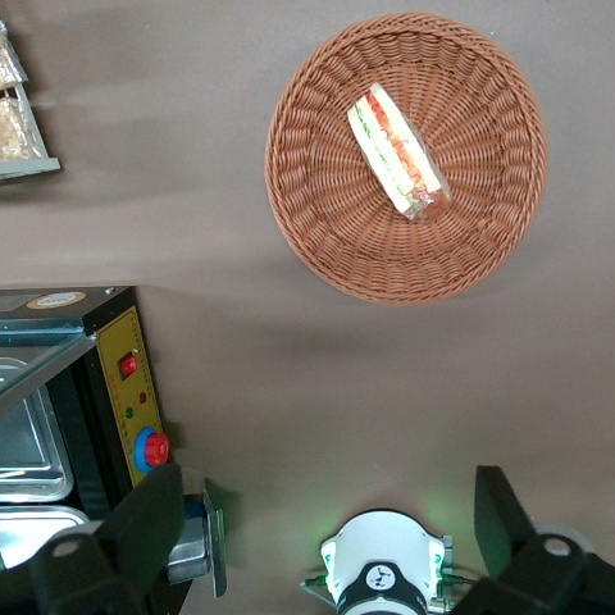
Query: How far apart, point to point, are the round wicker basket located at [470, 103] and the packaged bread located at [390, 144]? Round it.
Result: ~13 cm
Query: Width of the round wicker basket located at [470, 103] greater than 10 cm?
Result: yes
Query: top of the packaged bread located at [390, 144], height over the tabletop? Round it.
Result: ~13 cm
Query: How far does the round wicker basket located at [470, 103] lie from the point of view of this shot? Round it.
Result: ~53 cm
